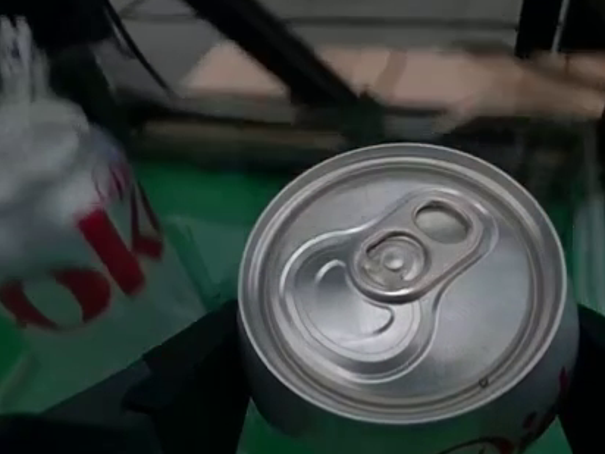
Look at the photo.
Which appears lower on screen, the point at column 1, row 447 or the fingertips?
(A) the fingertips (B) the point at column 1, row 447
B
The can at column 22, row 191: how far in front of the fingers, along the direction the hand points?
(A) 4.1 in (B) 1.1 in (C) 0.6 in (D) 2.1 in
B
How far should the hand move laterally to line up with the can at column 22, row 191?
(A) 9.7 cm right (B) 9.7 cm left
B
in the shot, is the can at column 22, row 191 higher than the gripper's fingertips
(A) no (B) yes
B
